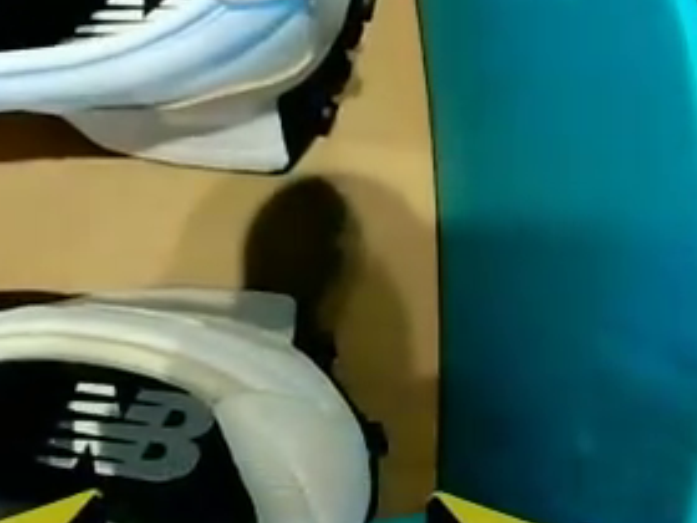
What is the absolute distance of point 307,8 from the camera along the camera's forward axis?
4.39 inches

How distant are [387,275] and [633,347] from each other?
0.373 ft

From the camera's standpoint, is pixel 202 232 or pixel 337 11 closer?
pixel 337 11

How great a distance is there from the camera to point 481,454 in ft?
0.549

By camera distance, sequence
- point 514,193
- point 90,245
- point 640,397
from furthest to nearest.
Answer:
point 90,245 → point 514,193 → point 640,397

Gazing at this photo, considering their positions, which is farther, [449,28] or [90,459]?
[449,28]

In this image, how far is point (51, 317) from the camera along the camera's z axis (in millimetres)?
96

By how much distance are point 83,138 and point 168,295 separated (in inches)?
2.83

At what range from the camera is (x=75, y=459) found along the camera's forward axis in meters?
0.135

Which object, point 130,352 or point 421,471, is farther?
point 421,471

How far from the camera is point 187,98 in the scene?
0.128 metres

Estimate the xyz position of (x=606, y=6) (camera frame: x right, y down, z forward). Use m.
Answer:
(0.059, -0.057, 0.097)

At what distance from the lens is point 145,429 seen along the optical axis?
0.140 metres

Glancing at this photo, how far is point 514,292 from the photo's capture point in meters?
0.150

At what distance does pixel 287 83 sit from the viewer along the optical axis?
14.5 centimetres

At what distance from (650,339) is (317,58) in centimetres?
10.9

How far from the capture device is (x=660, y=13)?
0.082m

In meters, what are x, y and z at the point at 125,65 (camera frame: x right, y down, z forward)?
(-0.048, -0.045, 0.104)

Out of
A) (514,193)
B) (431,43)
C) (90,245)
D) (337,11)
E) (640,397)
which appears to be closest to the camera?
(640,397)

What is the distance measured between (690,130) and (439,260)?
13.3cm

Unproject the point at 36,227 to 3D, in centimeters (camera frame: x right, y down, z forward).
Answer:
(-11.9, -1.5, 17.7)

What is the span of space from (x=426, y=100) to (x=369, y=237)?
63 mm

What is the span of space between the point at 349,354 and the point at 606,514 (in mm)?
117
